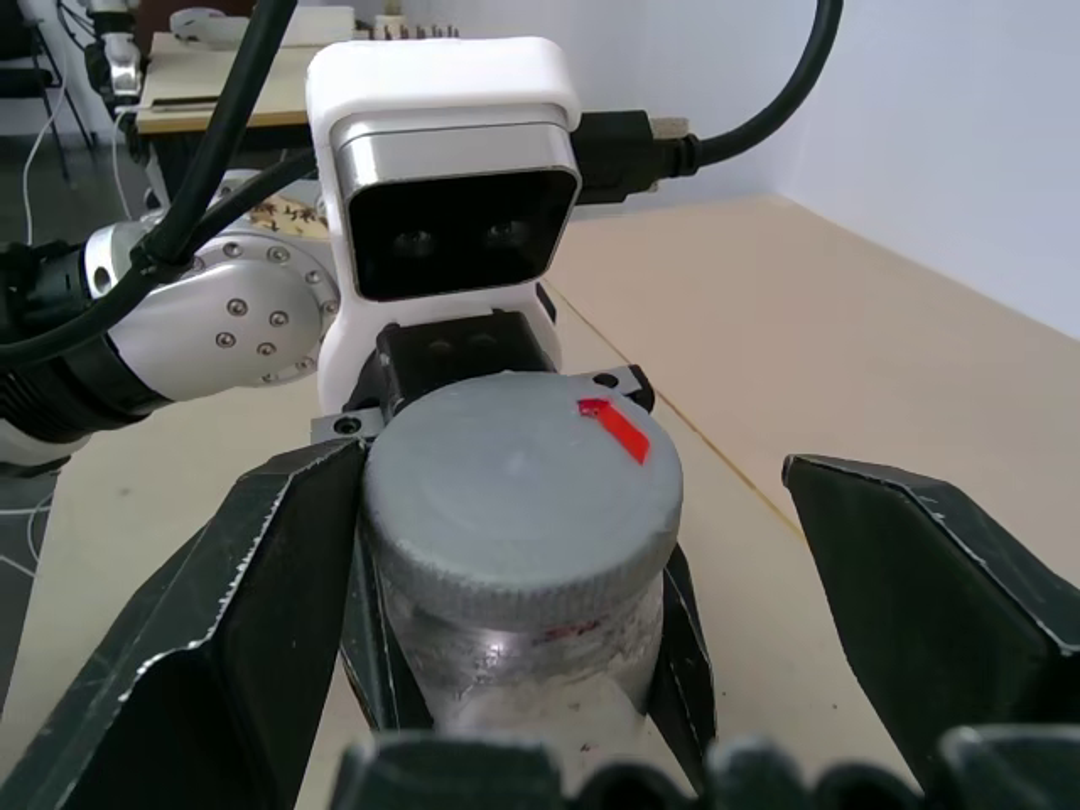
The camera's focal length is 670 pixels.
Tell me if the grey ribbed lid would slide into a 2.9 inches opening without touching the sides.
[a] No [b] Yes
b
